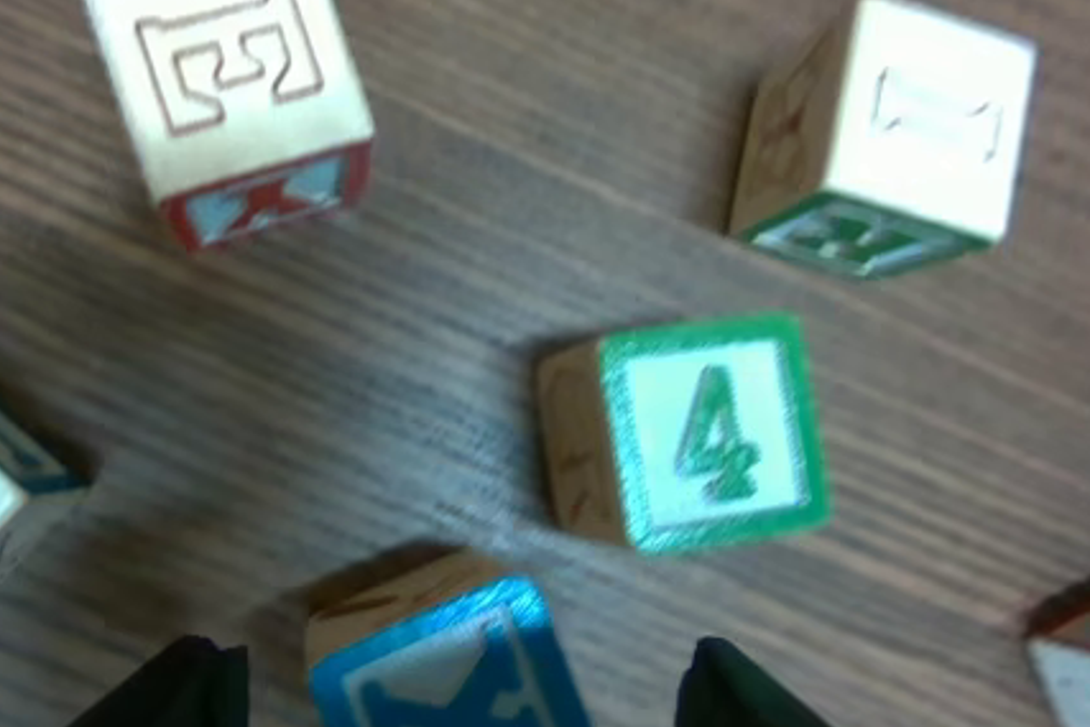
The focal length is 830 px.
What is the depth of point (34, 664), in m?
0.125
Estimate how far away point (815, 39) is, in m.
0.130
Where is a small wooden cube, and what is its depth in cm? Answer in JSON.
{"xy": [450, 710], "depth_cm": 10.2}
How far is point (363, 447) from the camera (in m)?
0.135
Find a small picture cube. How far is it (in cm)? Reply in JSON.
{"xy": [213, 11], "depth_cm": 10.5}
